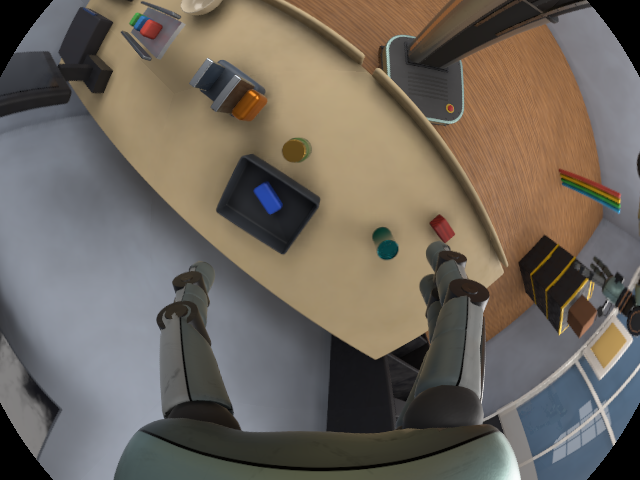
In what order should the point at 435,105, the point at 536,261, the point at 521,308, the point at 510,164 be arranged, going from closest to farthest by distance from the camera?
the point at 435,105
the point at 510,164
the point at 536,261
the point at 521,308

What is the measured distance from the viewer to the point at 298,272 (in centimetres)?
53.8

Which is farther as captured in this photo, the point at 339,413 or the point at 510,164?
the point at 510,164

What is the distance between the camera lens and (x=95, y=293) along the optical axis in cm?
41.9

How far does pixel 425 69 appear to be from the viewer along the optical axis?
0.719m

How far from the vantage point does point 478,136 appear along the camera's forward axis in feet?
3.379

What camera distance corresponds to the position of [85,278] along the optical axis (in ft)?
1.339

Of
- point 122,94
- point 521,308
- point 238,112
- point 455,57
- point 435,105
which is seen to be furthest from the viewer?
point 521,308

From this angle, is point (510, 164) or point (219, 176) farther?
point (510, 164)

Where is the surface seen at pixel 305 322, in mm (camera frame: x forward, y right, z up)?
(1159, -82, -466)

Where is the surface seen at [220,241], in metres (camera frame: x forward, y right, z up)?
(0.514, -0.255, -0.004)

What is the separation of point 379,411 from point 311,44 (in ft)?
3.294

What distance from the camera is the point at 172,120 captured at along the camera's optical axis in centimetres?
37.7

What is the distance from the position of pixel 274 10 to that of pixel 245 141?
1.032 feet

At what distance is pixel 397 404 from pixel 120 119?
1344mm

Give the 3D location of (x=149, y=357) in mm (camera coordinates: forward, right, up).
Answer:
(461, -539, -372)

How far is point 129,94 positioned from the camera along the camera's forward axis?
1.088 ft

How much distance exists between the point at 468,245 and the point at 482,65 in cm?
138.3

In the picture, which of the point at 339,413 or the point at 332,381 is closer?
the point at 339,413

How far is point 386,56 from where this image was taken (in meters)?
0.718

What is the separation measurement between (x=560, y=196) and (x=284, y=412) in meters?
2.652

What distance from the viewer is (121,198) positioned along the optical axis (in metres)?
0.698

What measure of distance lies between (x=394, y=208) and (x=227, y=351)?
2.505ft
